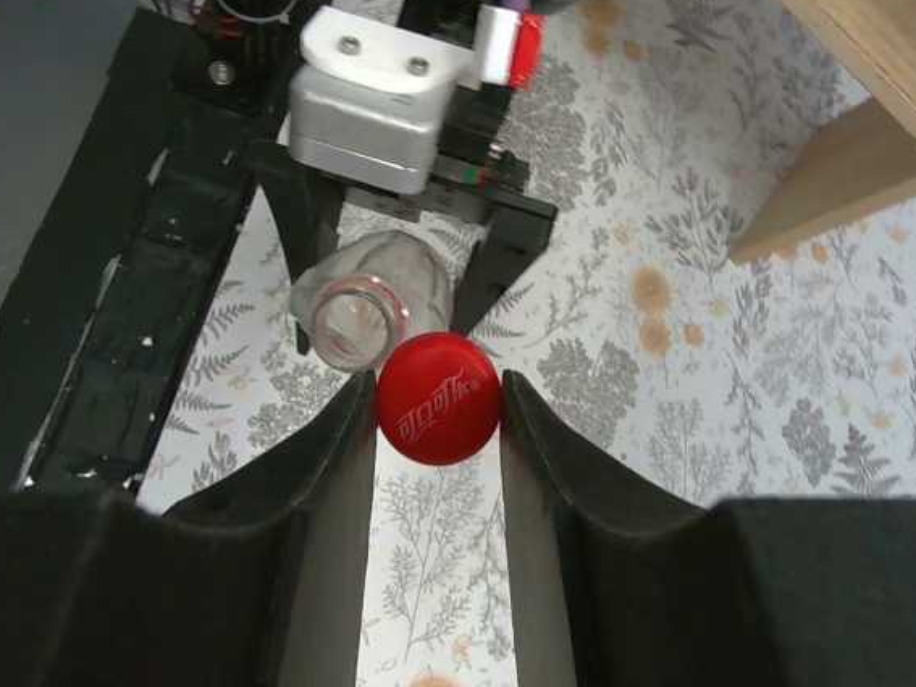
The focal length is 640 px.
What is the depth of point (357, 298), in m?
0.187
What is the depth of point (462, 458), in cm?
14.4
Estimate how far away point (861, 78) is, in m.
0.383
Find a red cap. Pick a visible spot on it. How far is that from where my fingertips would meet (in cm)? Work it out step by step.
Where the fingertips would meet: pixel (440, 388), depth ~ 14.9 cm
Red cap: pixel (436, 383), depth ~ 14.0 cm
Forward = object depth - fingertip depth = 14.0 - 14.9 = -0.9 cm
Right of the fingertips ~ -0.1 cm
Down from the fingertips ~ -0.2 cm
Total distance = sqrt(forward**2 + right**2 + down**2) = sqrt((-0.9)**2 + (-0.1)**2 + (-0.2)**2) = 0.9 cm
